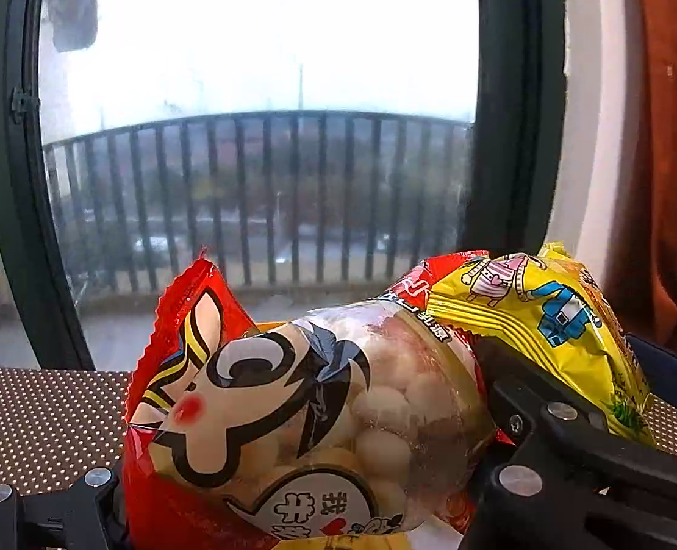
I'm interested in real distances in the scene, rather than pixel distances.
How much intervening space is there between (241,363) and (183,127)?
0.520 meters

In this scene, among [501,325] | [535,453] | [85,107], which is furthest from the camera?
[85,107]

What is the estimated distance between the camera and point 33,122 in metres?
0.408

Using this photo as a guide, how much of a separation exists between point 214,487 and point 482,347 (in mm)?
75

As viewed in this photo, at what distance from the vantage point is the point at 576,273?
10.7 cm

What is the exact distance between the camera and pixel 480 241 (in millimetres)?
612

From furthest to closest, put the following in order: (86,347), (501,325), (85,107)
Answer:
1. (86,347)
2. (85,107)
3. (501,325)

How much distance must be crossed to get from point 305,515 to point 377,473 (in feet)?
0.057

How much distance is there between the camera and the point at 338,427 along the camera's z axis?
0.225ft

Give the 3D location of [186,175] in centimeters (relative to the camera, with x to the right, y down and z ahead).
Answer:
(-22.6, -15.3, 51.8)

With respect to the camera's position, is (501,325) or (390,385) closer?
(390,385)

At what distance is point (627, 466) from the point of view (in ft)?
0.141

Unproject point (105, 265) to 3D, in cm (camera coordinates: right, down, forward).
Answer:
(-39.5, -2.3, 55.2)

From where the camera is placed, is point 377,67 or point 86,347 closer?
point 377,67

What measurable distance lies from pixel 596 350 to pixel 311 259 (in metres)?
0.538

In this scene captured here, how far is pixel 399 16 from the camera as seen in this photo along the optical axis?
0.462 meters

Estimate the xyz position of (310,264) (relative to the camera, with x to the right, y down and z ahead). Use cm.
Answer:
(-4.5, -1.8, 61.5)

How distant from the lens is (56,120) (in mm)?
432

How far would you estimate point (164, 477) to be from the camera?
58 mm

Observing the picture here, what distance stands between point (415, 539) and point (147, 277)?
551mm

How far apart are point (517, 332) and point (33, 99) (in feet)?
2.201

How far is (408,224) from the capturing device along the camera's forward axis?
0.611 metres

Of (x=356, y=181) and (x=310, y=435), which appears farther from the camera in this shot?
(x=356, y=181)
